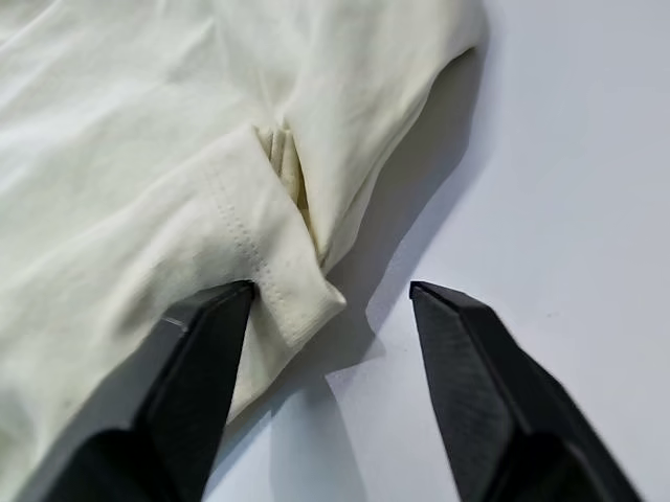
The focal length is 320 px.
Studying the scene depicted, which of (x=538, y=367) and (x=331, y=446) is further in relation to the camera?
(x=331, y=446)

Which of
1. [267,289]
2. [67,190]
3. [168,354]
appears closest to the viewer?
[168,354]

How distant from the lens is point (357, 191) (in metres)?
0.100

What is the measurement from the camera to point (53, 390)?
0.094 m

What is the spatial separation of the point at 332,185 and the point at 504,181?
2.45 inches

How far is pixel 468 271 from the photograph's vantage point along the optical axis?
105 millimetres

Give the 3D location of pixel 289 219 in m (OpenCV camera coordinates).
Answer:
(-0.013, -0.015, 0.092)

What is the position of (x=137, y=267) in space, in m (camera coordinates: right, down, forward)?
(-0.059, -0.001, 0.096)

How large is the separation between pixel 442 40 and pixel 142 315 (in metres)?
0.131

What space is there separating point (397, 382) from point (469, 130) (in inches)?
3.72

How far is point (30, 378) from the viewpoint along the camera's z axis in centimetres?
9.5

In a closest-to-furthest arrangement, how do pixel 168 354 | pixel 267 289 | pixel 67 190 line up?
pixel 168 354
pixel 267 289
pixel 67 190

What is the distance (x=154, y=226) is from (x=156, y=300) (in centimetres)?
2.3

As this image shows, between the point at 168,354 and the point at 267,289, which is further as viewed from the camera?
the point at 267,289

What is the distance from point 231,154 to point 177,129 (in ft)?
0.174

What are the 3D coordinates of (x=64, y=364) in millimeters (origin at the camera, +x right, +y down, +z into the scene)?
(-81, 29, 95)

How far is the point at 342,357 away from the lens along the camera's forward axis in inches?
4.26

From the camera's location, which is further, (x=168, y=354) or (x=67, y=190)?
(x=67, y=190)

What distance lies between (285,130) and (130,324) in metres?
0.079

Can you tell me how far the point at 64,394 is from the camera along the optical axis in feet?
0.307

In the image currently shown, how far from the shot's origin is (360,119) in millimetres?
98

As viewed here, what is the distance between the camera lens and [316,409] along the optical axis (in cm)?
10.6

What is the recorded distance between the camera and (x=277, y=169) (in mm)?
103
